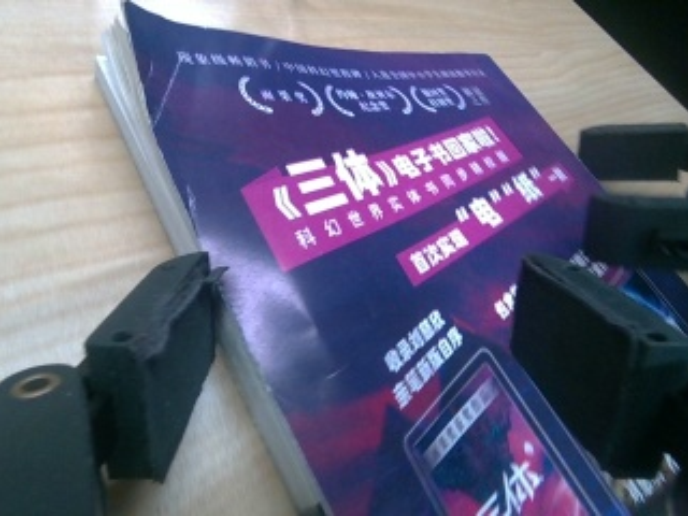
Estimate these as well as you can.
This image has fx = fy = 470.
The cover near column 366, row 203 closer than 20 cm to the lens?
Yep.
